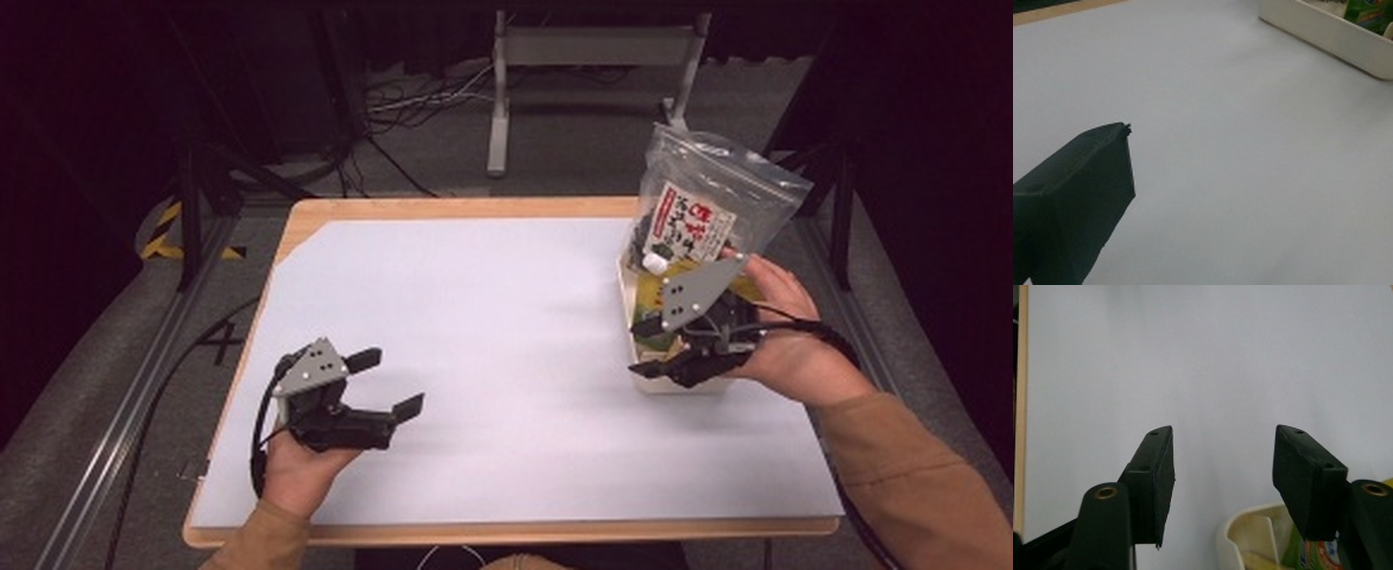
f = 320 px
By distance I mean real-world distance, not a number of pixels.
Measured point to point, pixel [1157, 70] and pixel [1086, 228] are 29.0 cm apart.
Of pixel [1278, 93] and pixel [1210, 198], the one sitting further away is pixel [1278, 93].
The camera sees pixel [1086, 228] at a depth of 7.4 cm.
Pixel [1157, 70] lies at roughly 34.7 cm from the camera.
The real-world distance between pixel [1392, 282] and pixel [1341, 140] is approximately 13.1 cm.
